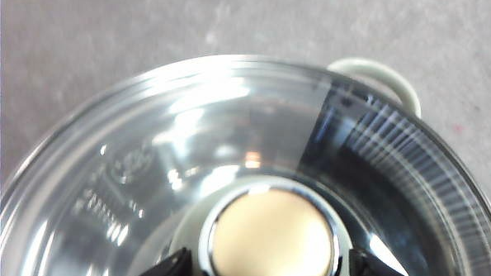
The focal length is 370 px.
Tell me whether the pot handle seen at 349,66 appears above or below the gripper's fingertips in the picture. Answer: above
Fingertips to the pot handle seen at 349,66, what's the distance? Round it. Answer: 6 in
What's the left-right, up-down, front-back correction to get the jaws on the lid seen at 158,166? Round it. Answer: 3 in to the left, 0 in up and 4 in forward
